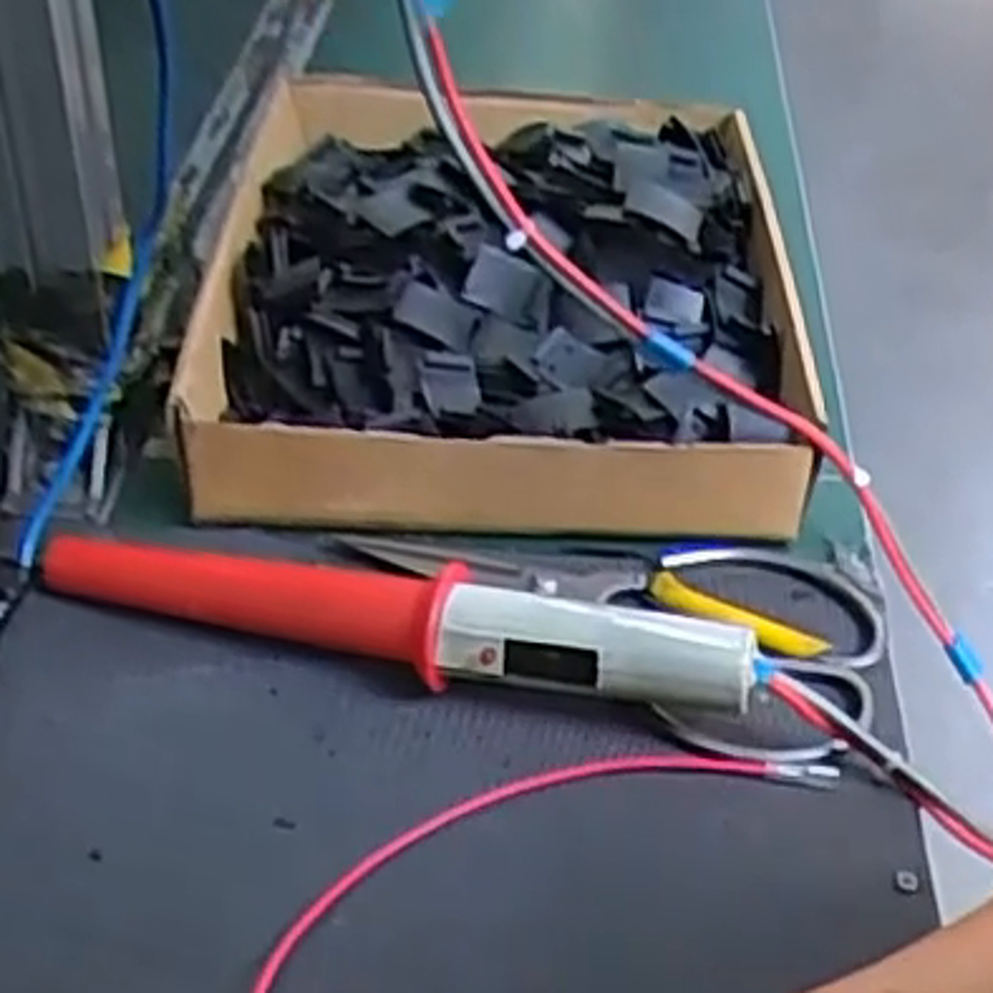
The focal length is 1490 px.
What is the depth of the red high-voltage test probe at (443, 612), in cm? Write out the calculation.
Edge pixels: (43, 585), (757, 648)
True size ≈ 24.7 cm
Size in the image = √((757 − 43)² + (648 − 585)²) = 717 px
Depth = focal length × true size / size in the image = 1490 × 24.7 / 717 = 51.3 cm
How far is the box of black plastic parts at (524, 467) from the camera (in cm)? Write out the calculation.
Edge pixels: (170, 395), (824, 395)
True size ≈ 29.6 cm
Size in the image = 824 − 170 = 654 px
Depth = focal length × true size / size in the image = 1490 × 29.6 / 654 = 67.4 cm
